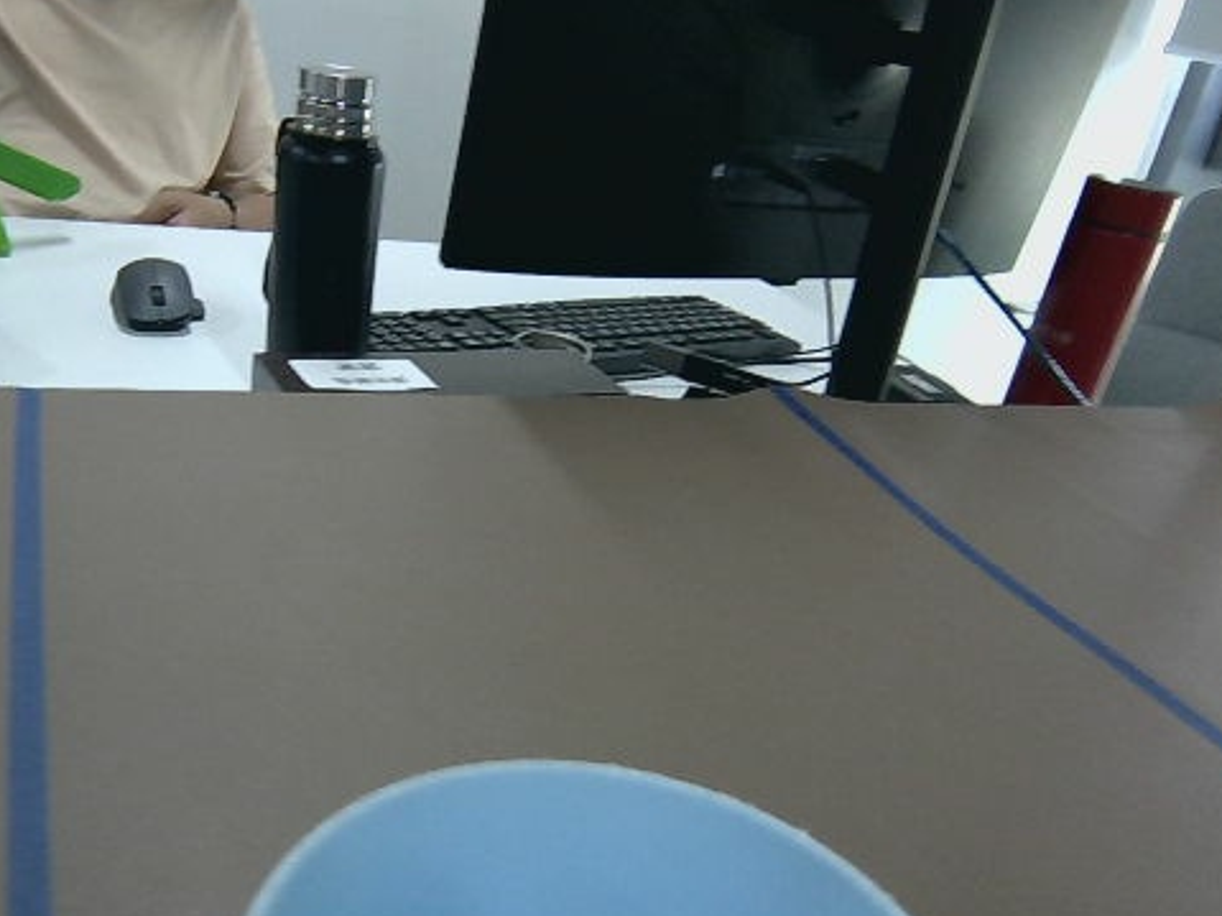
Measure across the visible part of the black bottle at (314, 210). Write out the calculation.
Real size ~ 6.4 cm
Endpoints: (277, 207), (379, 216)
Size in pixels = sqrt((379 - 277)**2 + (216 - 207)**2) = 102 px
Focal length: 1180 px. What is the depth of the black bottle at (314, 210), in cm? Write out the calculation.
Depth = focal length * real size / size in pixels = 1180 * 6.4 / 102 = 74.0 cm
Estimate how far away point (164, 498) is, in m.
0.469
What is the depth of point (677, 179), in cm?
72.8
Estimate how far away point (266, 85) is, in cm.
153.2
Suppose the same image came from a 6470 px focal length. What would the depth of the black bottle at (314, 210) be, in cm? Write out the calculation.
Depth = focal length * real size / size in pixels = 6470 * 6.4 / 102 = 406.0 cm
